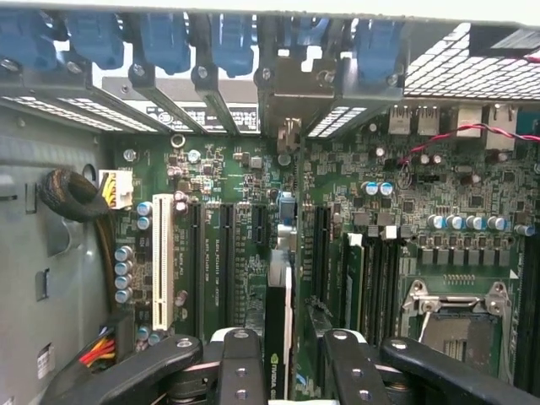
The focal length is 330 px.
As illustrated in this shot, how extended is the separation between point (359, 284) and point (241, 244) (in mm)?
78

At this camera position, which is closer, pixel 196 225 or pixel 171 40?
pixel 171 40

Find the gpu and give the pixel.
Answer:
[277,337]

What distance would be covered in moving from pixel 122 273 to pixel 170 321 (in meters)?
0.043

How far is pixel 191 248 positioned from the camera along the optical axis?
218mm

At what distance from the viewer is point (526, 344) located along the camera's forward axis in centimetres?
22.7

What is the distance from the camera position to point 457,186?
0.719 feet

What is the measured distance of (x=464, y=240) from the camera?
0.726 feet

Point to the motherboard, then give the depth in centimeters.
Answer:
(218, 186), 21.8 centimeters

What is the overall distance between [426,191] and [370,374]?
0.545ft

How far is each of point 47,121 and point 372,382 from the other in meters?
0.175

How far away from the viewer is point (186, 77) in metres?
0.106

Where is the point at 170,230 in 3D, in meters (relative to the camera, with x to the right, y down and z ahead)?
(-0.063, 0.016, 0.212)

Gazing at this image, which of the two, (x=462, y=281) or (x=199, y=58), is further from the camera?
(x=462, y=281)

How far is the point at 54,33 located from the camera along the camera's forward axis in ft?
0.328

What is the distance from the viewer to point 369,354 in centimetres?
9.6

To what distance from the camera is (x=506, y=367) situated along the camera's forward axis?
22.9cm

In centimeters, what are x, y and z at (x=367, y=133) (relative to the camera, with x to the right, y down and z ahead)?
(6.4, -4.7, 21.5)

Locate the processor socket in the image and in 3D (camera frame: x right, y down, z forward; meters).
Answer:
(447, 325), at (0.121, 0.081, 0.224)

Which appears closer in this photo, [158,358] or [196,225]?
[158,358]
